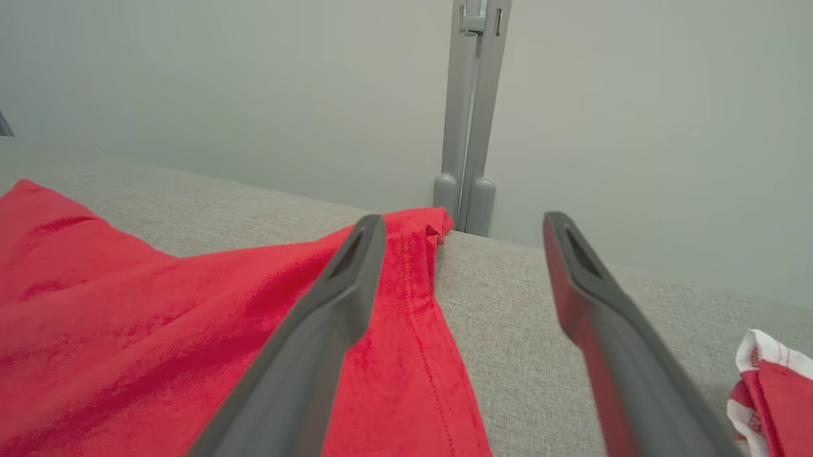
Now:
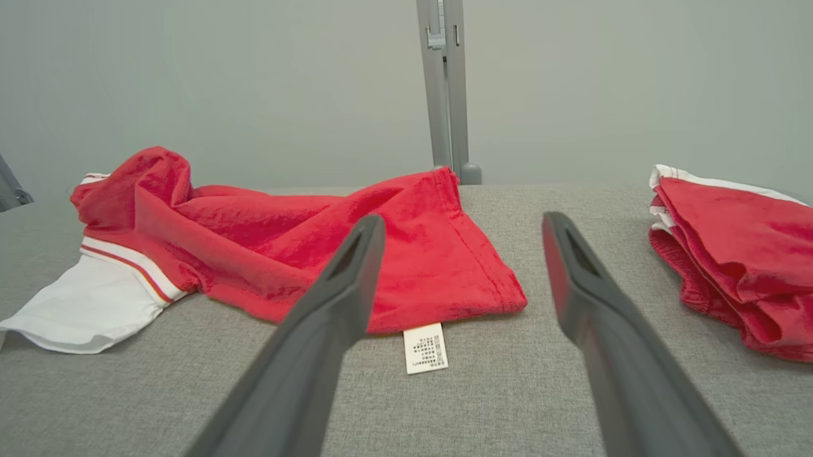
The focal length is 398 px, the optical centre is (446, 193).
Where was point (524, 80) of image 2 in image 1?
[575, 96]
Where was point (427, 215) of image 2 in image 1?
[380, 303]
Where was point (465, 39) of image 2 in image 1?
[507, 29]
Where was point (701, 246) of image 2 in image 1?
out of view
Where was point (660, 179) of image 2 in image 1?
[760, 359]
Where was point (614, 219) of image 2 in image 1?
hidden
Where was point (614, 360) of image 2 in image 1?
on the gripper
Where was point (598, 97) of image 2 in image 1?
[665, 138]
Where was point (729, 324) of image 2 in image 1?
out of view
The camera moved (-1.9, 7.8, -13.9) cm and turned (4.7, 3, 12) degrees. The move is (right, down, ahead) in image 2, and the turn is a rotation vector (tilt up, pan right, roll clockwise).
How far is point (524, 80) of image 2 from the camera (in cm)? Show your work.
In image 1: (575, 96)
Lens distortion: small
Without the rotation = (575, 96) rotated by (-4.7, -3, -12) degrees = (532, 109)
Shift in y = 109 - 80 = 29 px
Pixels from centre = 109 - 193 = -84 px
Depth = (focal length · move down - pixels from centre · move ahead) / shift = (398 · 7.8 - (-84) · (-13.9)) / 29 = (3104.4 - 1167.6) / 29 = 1936.8 / 29 = 66.8 cm
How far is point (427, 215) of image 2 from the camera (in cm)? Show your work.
In image 1: (380, 303)
Lens distortion: small
Without the rotation = (380, 303) rotated by (-4.7, -3, -12) degrees = (385, 354)
Shift in y = 354 - 215 = 139 px
Pixels from centre = 354 - 193 = 161 px
Depth = (focal length · move down - pixels from centre · move ahead) / shift = (398 · 7.8 - 161 · (-13.9)) / 139 = (3104.4 - (-2237.9)) / 139 = 5342.3 / 139 = 38.4 cm
